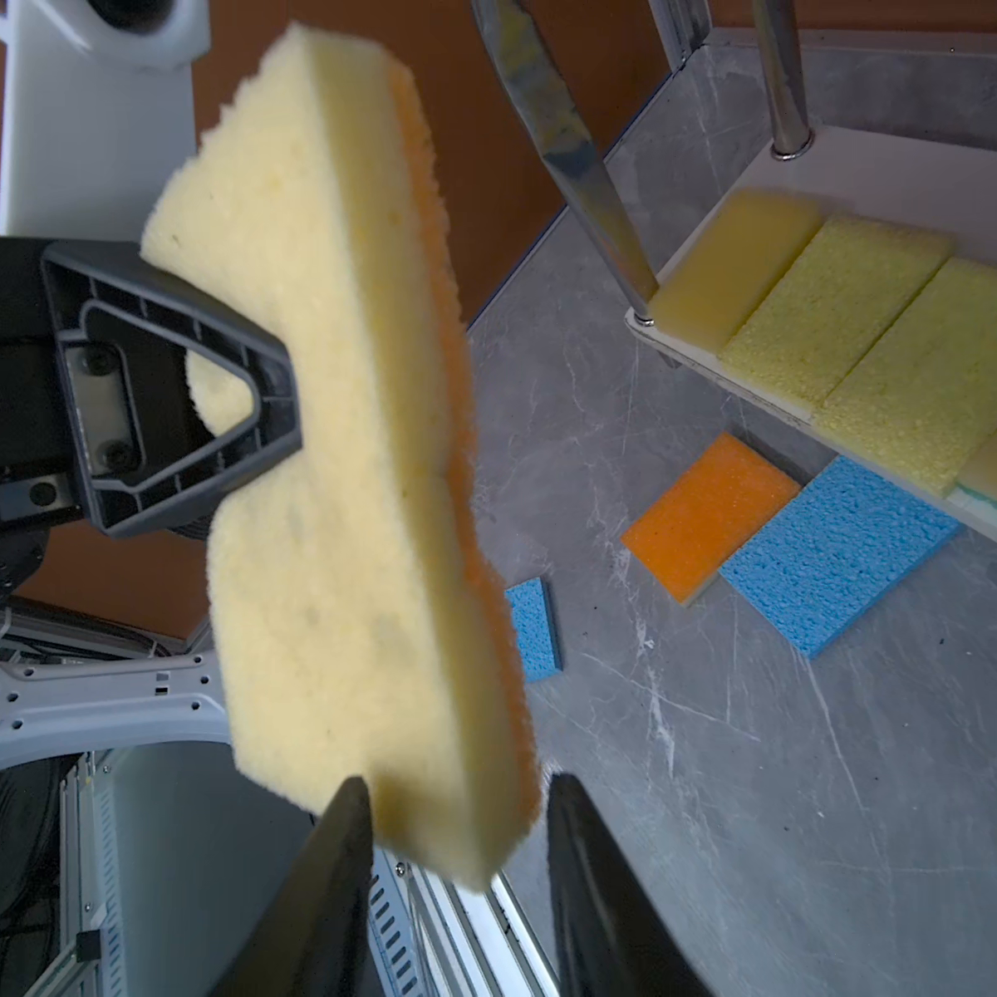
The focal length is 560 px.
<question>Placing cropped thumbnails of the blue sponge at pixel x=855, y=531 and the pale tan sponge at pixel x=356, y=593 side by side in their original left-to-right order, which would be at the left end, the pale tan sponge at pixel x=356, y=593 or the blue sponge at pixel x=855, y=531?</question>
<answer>the pale tan sponge</answer>
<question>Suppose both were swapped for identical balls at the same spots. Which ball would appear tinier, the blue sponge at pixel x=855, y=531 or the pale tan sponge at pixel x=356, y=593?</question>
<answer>the blue sponge</answer>
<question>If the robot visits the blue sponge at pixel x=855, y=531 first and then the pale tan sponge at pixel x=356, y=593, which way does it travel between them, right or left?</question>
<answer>left</answer>
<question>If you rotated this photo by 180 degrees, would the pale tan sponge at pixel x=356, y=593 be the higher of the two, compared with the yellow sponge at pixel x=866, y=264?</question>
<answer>yes</answer>
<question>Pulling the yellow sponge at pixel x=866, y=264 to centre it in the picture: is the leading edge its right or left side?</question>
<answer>left</answer>
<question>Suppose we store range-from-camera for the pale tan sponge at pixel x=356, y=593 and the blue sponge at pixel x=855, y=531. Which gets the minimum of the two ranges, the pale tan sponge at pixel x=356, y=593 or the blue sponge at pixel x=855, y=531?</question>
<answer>the pale tan sponge</answer>
